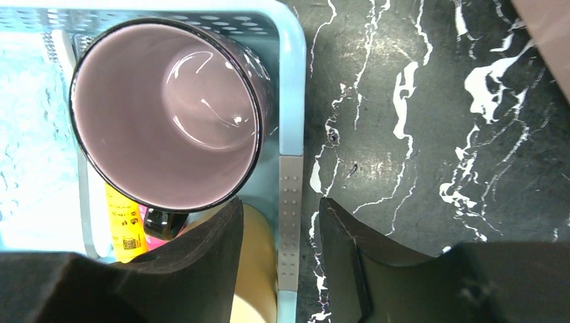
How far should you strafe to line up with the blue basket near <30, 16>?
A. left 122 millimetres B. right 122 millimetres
A
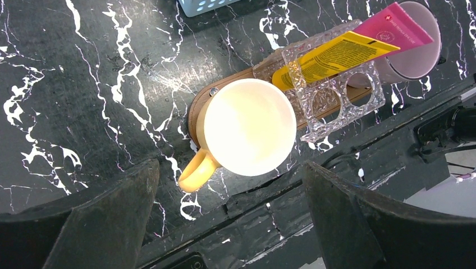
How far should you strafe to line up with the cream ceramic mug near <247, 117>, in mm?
right 14 millimetres
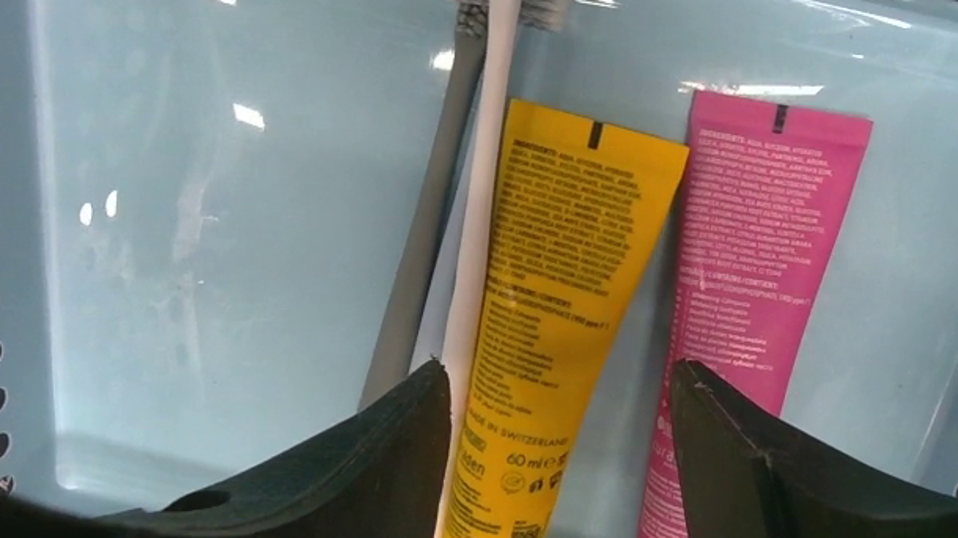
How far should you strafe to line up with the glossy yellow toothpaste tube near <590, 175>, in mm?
right 13 millimetres
